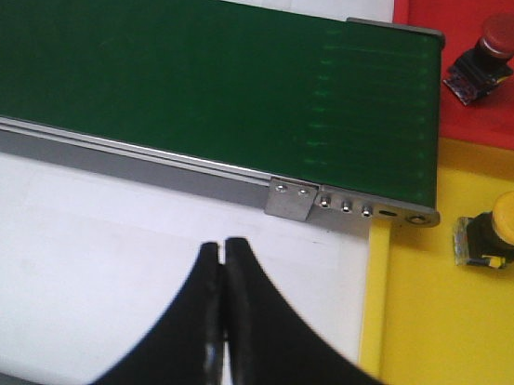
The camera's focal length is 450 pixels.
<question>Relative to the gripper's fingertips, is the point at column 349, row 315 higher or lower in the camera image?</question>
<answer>lower</answer>
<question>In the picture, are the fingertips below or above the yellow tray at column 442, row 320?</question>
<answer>above</answer>
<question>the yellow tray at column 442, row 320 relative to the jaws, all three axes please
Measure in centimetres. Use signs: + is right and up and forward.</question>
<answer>[+15.8, -15.8, +16.6]</answer>
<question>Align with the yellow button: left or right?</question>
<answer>right</answer>
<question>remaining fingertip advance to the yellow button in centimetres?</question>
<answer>15.9</answer>
